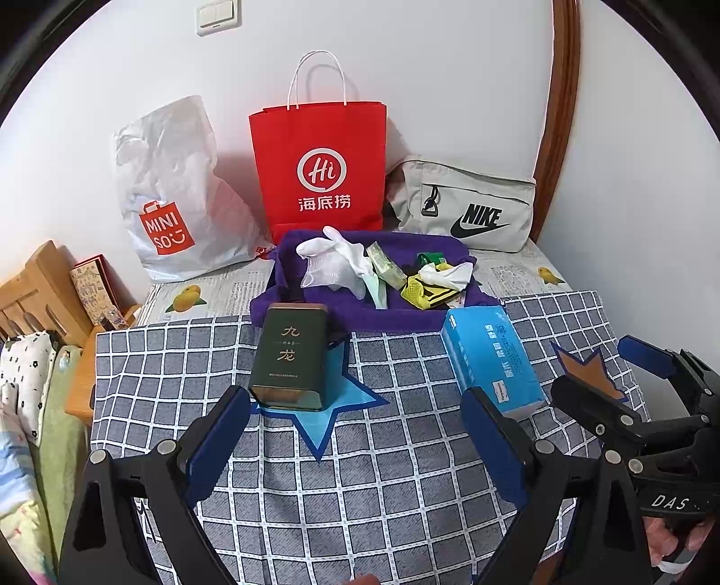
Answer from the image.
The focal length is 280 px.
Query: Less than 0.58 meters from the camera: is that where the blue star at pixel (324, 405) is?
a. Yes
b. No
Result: a
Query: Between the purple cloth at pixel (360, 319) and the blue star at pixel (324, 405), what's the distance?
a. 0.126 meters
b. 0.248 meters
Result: a
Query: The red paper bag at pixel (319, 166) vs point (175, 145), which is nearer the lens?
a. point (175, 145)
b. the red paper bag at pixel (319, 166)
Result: a
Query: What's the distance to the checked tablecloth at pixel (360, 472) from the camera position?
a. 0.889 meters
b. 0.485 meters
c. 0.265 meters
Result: c
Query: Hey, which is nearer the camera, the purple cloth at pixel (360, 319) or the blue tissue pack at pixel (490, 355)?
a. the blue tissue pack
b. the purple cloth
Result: a
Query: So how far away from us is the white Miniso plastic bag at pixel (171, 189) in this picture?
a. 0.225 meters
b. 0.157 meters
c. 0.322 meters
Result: c
